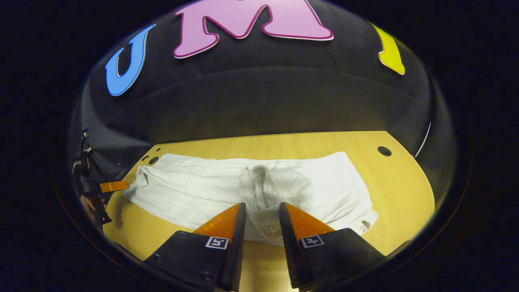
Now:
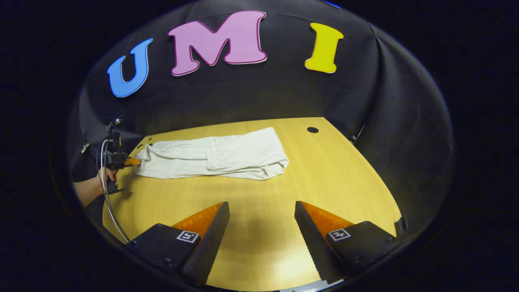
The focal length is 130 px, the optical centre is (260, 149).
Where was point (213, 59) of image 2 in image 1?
[244, 29]
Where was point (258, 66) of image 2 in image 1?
[320, 47]
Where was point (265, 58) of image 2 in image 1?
[331, 37]
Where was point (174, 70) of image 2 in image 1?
[178, 51]
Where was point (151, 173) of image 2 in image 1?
[147, 205]
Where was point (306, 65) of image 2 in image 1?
[381, 60]
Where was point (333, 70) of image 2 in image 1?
[403, 72]
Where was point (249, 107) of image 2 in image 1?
[301, 112]
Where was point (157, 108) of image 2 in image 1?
[159, 109]
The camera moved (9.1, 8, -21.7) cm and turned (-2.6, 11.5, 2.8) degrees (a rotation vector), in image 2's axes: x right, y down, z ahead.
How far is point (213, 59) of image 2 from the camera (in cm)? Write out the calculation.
Same point in image 1: (244, 29)
Lens distortion: too large to triangulate
Estimated depth ≈ 35.0 cm
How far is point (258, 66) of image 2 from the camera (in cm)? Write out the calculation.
Same point in image 1: (320, 47)
Lens distortion: too large to triangulate
Estimated depth ≈ 40.3 cm
